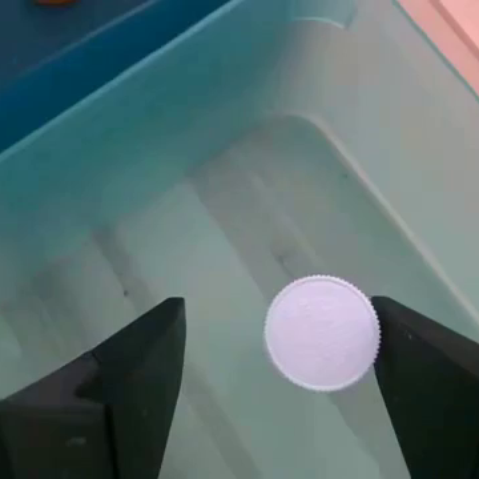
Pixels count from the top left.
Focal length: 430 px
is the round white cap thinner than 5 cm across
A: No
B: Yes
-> B
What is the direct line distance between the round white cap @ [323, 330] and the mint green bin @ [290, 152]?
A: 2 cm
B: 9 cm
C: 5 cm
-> B
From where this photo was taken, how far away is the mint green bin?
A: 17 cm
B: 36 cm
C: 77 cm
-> A
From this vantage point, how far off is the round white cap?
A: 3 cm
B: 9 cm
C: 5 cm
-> B
